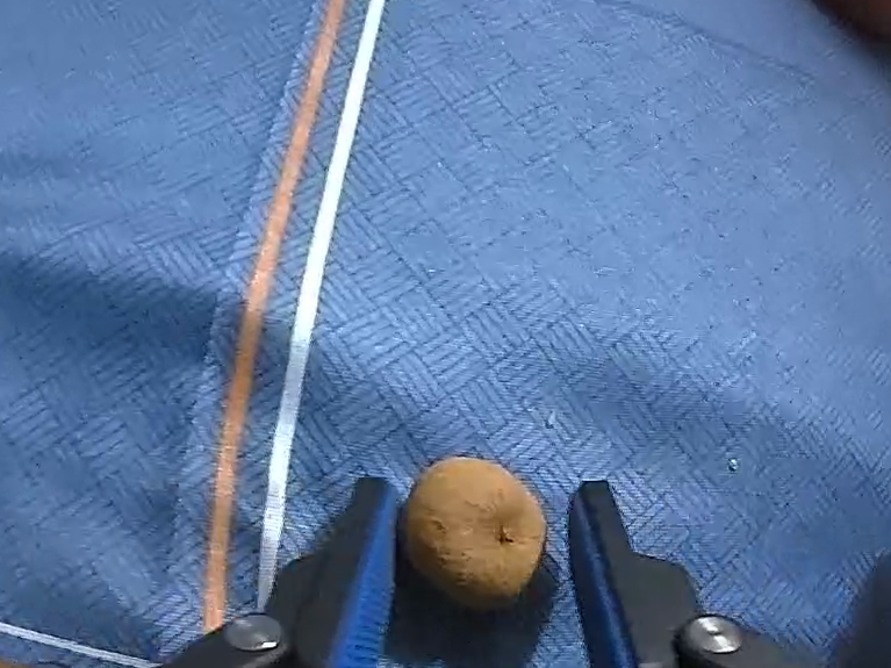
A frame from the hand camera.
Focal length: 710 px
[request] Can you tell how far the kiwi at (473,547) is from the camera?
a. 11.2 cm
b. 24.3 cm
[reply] a
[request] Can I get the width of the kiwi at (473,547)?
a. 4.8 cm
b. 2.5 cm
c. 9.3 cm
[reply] b
